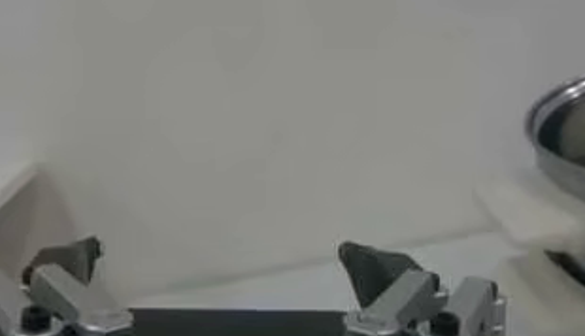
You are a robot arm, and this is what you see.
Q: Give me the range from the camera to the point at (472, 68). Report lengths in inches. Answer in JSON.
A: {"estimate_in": 28.0}
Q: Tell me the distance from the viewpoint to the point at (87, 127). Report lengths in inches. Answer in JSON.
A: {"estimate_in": 28.8}
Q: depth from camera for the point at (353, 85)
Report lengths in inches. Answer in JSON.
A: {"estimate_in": 28.2}
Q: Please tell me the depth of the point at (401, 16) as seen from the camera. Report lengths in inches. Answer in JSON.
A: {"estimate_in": 27.4}
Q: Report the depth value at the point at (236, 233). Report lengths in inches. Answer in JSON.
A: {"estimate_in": 30.3}
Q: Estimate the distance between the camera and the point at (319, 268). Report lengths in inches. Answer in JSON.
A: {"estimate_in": 29.8}
